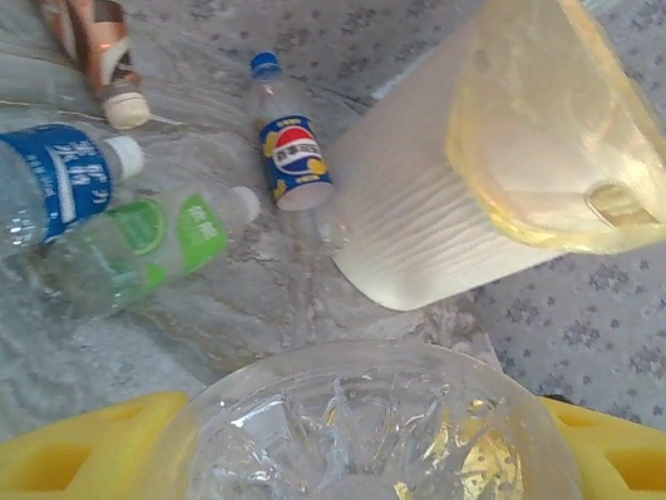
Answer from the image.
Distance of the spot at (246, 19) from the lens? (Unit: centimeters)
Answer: 54 cm or so.
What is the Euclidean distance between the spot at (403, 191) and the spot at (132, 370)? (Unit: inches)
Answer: Roughly 10 in.
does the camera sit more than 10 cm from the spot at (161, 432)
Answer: no
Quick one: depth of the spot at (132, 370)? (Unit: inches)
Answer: I'd say 13 in.
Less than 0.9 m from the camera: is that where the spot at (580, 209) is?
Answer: yes
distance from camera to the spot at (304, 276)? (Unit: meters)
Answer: It's about 0.48 m away.
